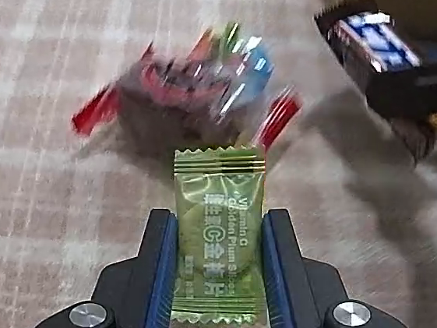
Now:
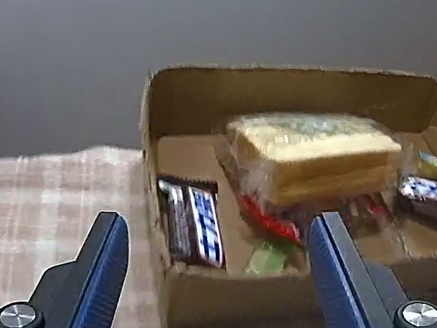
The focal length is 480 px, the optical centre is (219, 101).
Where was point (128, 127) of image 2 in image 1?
out of view
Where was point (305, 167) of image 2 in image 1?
out of view
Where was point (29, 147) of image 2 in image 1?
out of view
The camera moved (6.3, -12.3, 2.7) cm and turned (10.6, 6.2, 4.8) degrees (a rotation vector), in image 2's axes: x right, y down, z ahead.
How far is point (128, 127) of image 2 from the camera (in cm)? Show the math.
Match in image 1: out of view, so can't triangulate
Depth by eye: about 85.0 cm
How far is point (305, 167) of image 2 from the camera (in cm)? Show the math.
Match in image 1: out of view, so can't triangulate
Depth by eye: about 27.9 cm
